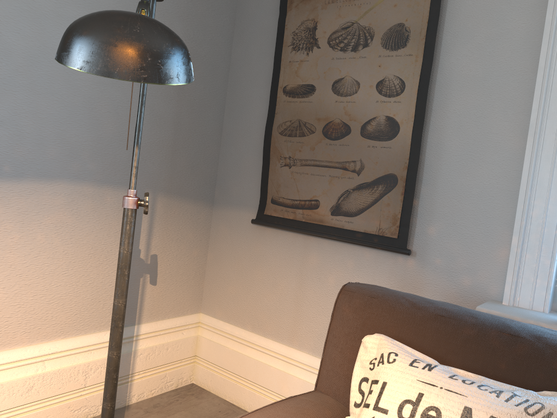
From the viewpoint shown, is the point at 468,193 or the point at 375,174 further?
the point at 375,174

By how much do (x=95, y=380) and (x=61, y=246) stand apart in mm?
599

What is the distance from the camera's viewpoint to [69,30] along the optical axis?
0.50 meters

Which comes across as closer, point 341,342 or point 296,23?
point 341,342

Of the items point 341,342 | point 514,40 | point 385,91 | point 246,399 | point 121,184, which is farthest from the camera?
point 246,399

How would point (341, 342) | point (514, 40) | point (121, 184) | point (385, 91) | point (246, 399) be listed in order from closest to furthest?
point (341, 342), point (514, 40), point (385, 91), point (121, 184), point (246, 399)

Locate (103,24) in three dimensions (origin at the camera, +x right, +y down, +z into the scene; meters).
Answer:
(-0.18, -0.18, 0.49)

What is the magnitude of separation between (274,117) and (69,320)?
1232 millimetres

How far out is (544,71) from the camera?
61.6 inches

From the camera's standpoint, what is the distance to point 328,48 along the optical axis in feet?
6.75

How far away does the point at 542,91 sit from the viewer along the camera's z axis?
1.57 m

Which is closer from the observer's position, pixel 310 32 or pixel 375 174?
pixel 375 174

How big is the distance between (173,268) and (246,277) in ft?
1.16

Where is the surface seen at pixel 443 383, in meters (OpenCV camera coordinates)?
(0.35, 0.37, 1.01)

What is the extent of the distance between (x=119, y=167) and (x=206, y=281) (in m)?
0.79

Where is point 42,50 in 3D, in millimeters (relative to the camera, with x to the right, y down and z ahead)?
(-844, -554, 1726)

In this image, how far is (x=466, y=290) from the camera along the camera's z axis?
172 cm

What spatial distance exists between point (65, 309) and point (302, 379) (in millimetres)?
1028

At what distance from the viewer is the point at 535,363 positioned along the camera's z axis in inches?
41.2

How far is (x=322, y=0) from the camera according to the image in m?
2.08

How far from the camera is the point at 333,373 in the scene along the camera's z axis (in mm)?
1314

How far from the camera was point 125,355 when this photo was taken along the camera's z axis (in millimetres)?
2136

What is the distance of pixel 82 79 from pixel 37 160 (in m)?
0.36
